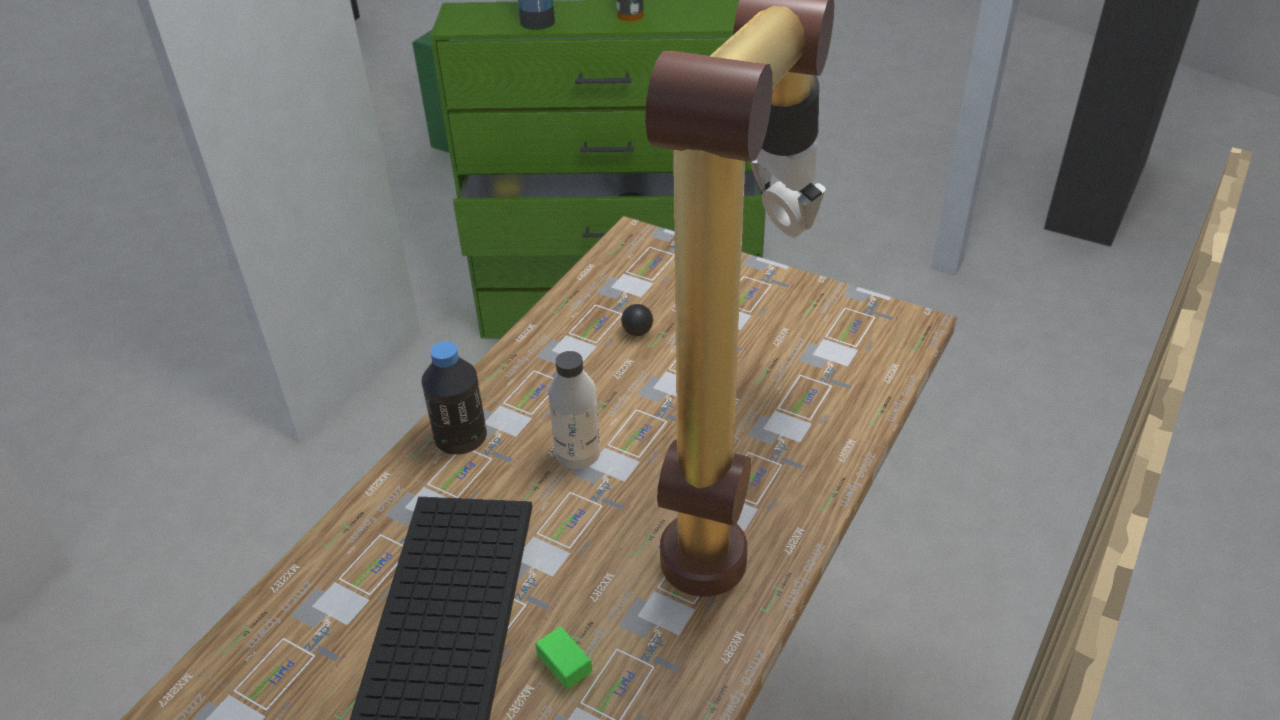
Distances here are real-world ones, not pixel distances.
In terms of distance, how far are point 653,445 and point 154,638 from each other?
4.750 feet

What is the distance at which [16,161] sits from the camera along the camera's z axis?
3.644 m

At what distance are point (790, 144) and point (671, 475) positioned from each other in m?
0.344

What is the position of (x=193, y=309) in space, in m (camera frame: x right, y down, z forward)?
(-1.248, -0.141, 3.017)

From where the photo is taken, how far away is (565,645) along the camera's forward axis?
1058mm

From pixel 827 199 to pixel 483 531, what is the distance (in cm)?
238.5

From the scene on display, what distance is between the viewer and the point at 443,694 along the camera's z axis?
103.1 cm

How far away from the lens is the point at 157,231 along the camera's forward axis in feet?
10.857

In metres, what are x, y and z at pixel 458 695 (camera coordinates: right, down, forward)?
(-0.173, 0.319, 1.027)

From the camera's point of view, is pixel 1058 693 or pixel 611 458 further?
pixel 611 458

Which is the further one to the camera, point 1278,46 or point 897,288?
point 1278,46

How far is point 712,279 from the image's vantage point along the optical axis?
0.864 metres

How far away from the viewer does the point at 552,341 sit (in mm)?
1434

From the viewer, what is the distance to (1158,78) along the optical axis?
9.073ft

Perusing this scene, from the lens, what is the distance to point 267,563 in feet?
7.699

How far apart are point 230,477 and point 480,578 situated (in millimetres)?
1621

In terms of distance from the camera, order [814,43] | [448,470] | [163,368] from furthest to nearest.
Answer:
[163,368], [448,470], [814,43]
